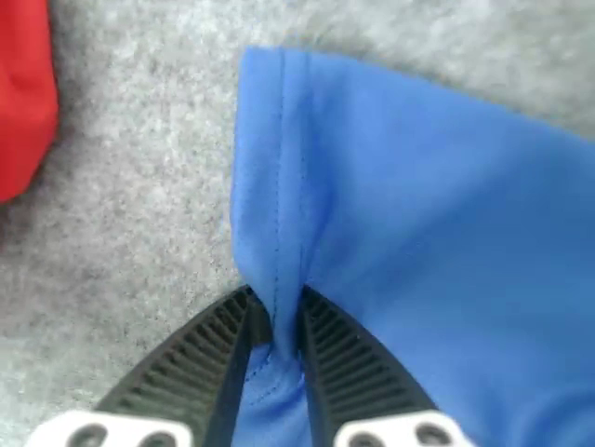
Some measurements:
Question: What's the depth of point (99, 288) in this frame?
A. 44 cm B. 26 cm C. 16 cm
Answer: C

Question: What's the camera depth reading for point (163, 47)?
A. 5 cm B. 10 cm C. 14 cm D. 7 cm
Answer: C

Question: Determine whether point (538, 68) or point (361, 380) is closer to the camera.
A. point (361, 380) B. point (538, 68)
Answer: A

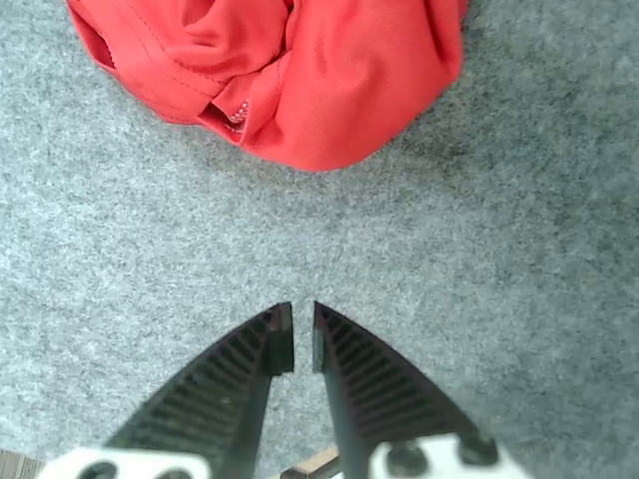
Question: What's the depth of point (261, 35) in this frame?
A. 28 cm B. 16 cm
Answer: B

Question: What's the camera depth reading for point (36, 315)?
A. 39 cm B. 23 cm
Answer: B

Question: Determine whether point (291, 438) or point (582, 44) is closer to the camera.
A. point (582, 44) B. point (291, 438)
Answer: A

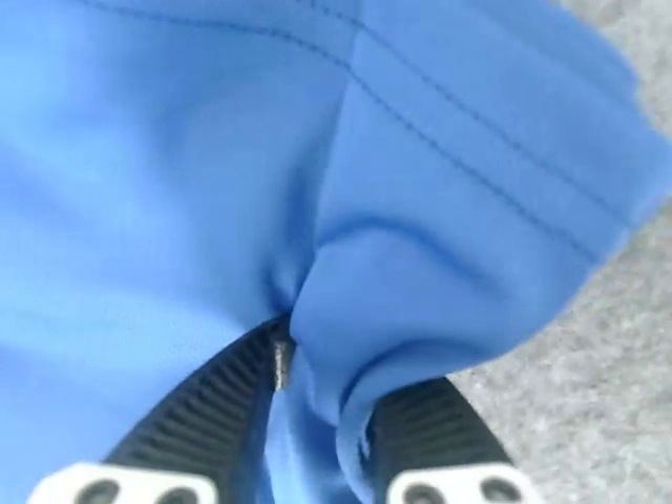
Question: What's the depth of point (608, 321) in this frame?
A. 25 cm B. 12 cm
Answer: B

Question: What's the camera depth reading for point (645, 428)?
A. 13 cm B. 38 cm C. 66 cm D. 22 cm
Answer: A

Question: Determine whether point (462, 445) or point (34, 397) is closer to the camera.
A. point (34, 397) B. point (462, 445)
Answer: B

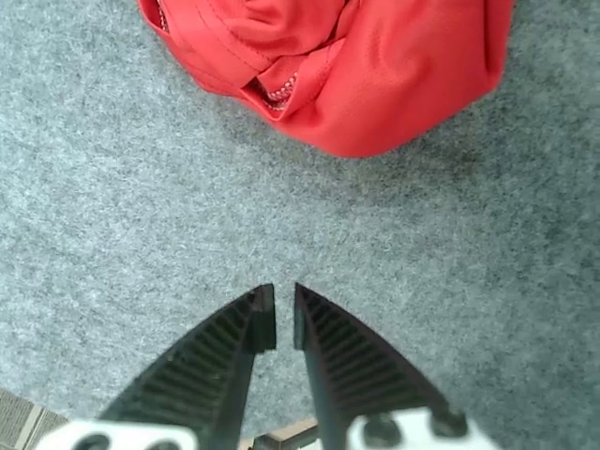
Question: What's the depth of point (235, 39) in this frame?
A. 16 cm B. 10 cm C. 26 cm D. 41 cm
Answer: A

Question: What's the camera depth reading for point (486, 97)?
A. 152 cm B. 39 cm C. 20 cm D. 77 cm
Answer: C

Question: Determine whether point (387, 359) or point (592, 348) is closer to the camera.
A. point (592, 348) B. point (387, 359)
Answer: B

